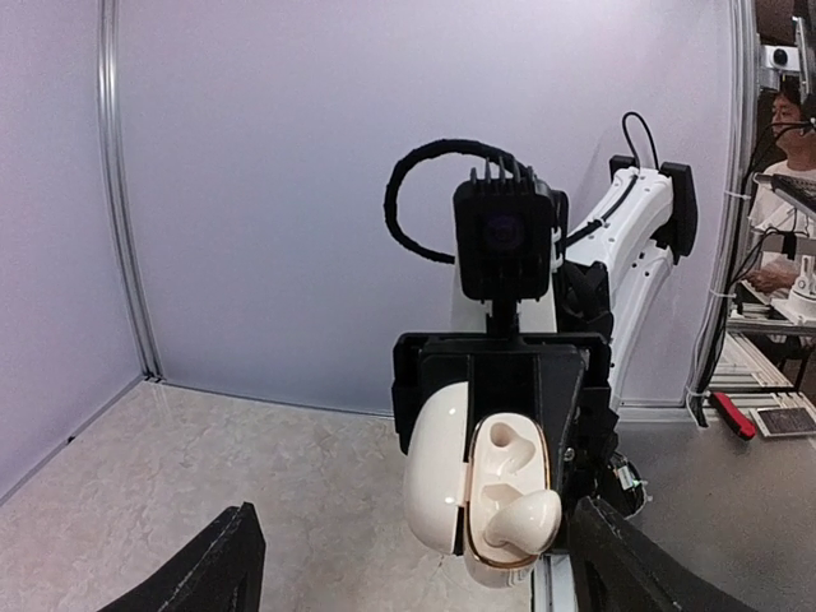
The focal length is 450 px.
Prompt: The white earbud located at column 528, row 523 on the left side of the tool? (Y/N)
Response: N

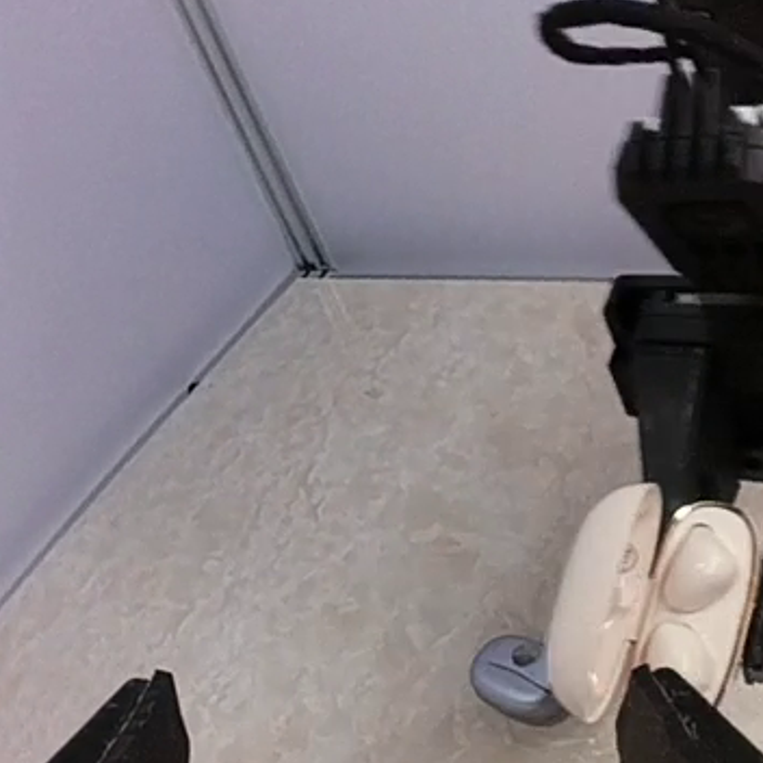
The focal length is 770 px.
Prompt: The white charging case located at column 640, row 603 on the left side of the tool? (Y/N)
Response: N

